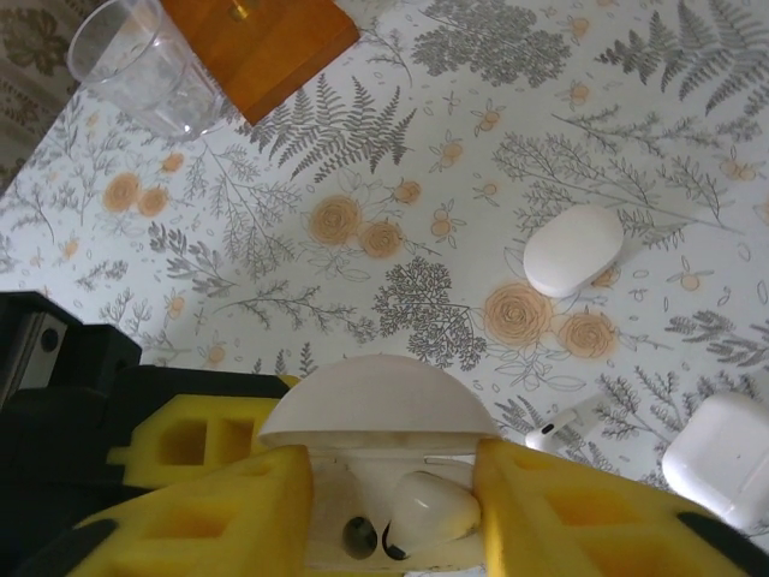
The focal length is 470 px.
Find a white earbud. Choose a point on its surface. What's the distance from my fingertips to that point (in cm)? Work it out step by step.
Where the fingertips would meet: at (393, 466), depth ≈ 9.3 cm
White earbud: at (436, 511), depth ≈ 8.3 cm
Forward = object depth - fingertip depth = 8.3 - 9.3 = -1.0 cm
Right of the fingertips ≈ 0.8 cm
Down from the fingertips ≈ 0.4 cm
Straight-line distance = sqrt(forward^2 + right^2 + down^2) = sqrt((-1.0)^2 + 0.8^2 + 0.4^2) = 1.3 cm
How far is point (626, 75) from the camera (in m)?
0.318
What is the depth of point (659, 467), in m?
0.243
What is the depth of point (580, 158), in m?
0.308
